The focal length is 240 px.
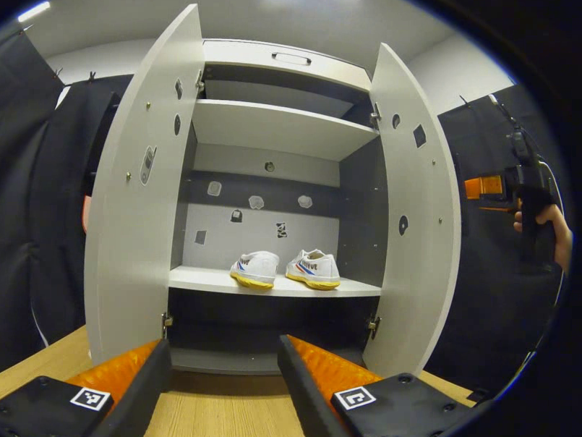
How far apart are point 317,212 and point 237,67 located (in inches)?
22.27

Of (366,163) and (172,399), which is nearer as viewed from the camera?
(172,399)

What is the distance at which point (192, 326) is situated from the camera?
602 mm

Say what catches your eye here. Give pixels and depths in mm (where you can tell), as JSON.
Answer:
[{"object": "wooden floor", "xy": [218, 427]}, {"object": "grey shoe cabinet", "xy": [275, 127], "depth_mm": 600}]

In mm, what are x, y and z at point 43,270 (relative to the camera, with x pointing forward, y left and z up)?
(508, 975, -229)

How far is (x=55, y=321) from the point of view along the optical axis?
19.54 inches

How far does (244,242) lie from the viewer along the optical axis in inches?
27.71

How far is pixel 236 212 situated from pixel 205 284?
0.346m

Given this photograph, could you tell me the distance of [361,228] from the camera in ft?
2.164

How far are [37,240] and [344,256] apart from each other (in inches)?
46.98

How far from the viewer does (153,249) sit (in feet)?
0.943

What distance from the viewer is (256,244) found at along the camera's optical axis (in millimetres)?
715

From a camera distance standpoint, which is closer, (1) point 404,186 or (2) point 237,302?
(1) point 404,186

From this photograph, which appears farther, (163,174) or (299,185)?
(299,185)

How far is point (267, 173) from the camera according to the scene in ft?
2.426

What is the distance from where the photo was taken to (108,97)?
71.4 centimetres

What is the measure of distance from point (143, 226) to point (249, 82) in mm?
581

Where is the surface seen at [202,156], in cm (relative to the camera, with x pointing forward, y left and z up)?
(67.5, 26.8, 22.9)
